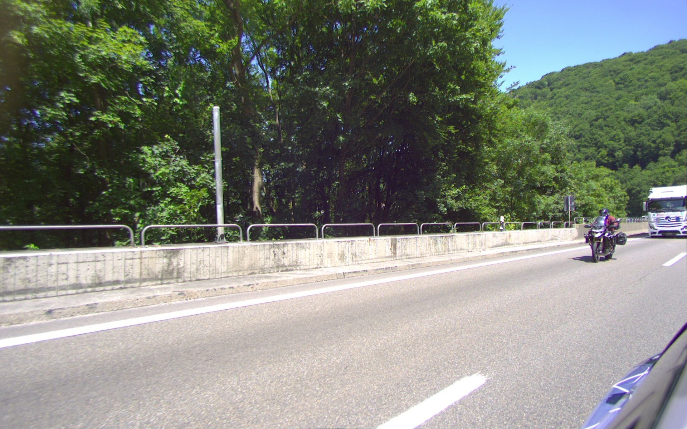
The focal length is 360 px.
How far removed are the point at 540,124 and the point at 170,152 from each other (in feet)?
83.8

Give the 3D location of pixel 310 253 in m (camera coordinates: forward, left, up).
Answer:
(8.88, 0.72, -1.04)

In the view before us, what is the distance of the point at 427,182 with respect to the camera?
18.6 meters

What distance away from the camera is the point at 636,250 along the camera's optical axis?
1573 centimetres

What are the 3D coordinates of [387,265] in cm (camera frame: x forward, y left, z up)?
(967, -131, -145)

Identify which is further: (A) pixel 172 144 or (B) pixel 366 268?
(A) pixel 172 144

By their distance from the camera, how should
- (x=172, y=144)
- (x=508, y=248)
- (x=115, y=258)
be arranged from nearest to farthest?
(x=115, y=258) → (x=172, y=144) → (x=508, y=248)

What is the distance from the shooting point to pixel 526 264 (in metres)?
10.9

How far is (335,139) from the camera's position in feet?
50.8

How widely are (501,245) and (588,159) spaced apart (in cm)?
4083

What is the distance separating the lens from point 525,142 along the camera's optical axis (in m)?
25.1

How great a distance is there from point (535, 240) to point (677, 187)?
794 inches

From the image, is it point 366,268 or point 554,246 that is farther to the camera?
point 554,246

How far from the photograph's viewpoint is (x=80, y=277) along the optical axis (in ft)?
19.2

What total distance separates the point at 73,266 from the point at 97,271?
1.09 feet

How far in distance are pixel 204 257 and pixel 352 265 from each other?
3.87 m

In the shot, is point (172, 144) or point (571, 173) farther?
point (571, 173)

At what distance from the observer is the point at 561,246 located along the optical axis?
17.8 m

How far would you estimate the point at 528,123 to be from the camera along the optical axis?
2690 cm

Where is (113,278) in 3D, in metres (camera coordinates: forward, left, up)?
(6.13, 3.90, -1.13)

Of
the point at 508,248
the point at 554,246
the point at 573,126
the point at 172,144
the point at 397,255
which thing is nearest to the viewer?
the point at 397,255

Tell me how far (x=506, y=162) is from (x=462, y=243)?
15080mm

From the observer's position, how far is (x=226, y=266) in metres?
7.44
